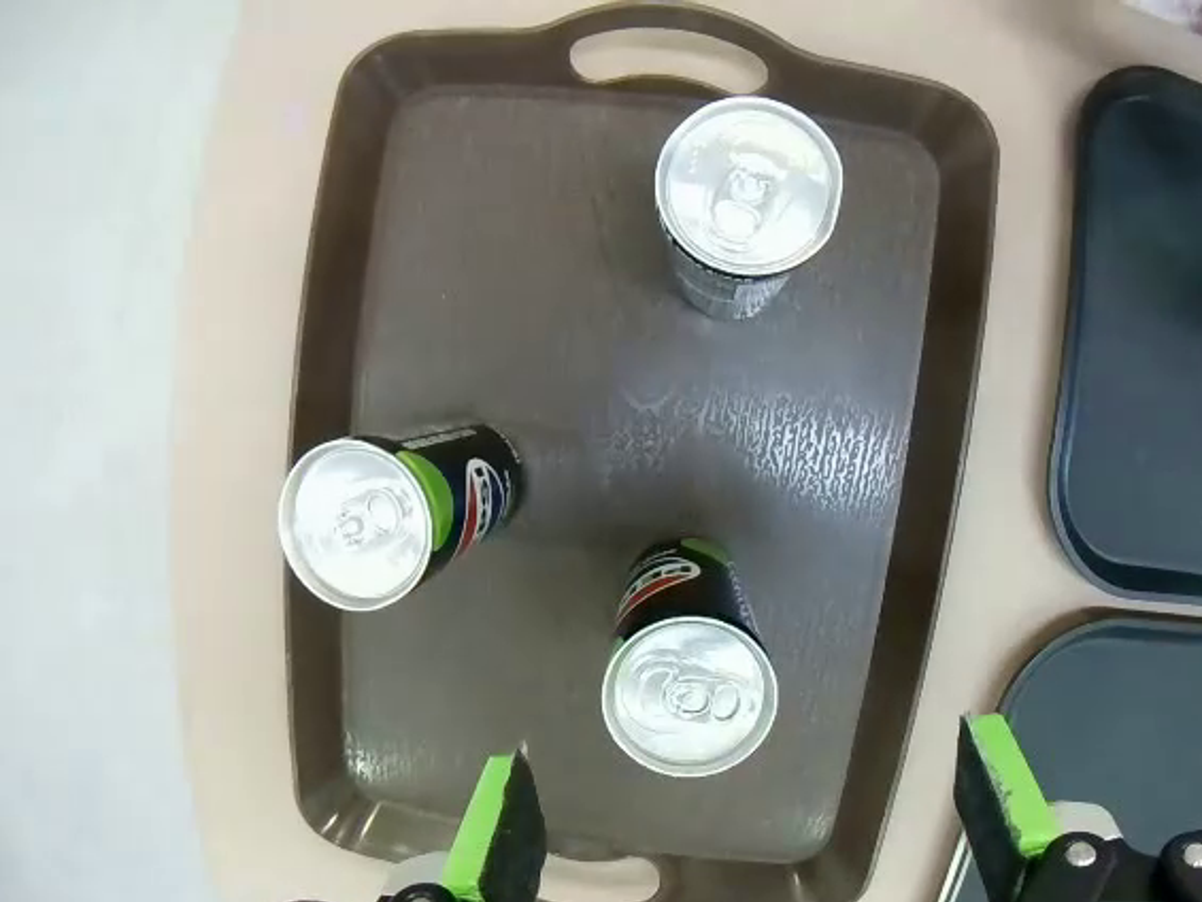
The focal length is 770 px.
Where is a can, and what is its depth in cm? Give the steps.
Position in the image: (379, 511)
Edge pixels: (394, 439), (409, 589)
Apparent size = sqrt((409 - 394)**2 + (589 - 439)**2) = 151 px
Physical size ~ 4.5 cm
Distance = focal length * physical size / apparent size = 770 * 4.5 / 151 = 22.9 cm
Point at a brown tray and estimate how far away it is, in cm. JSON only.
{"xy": [490, 281], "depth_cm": 30.8}
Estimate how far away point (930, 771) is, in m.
0.364
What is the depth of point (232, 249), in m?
0.302
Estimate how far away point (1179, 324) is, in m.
0.313
